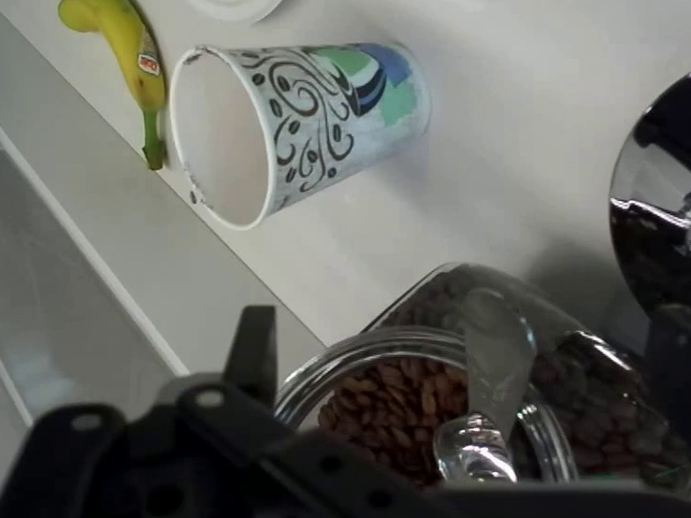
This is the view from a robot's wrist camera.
<question>Depth estimate for the spot at 289,15, please. Reply in plain English.</question>
<answer>Its depth is about 43.2 centimetres.</answer>
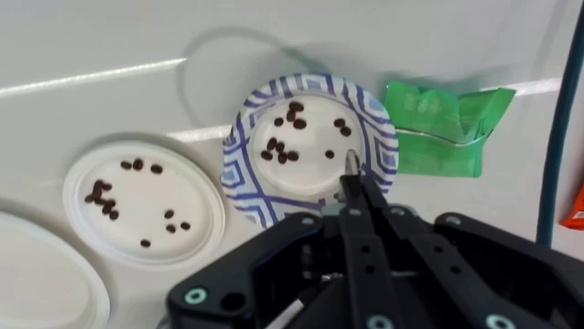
<question>Depth estimate for the spot at 556,155, please. Reply in plain English.</question>
<answer>Its depth is about 22.8 centimetres.</answer>
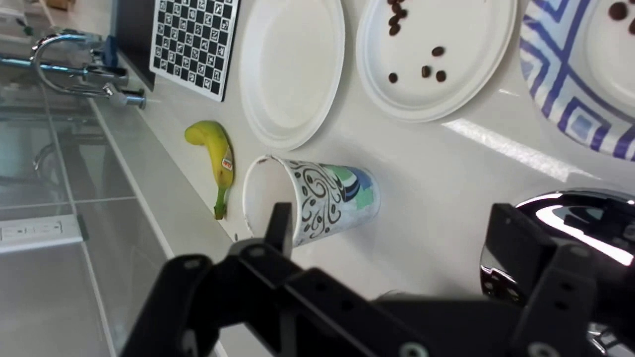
<question>Depth estimate for the spot at 340,146, please. Reply in plain English.</question>
<answer>Its depth is about 40.7 centimetres.</answer>
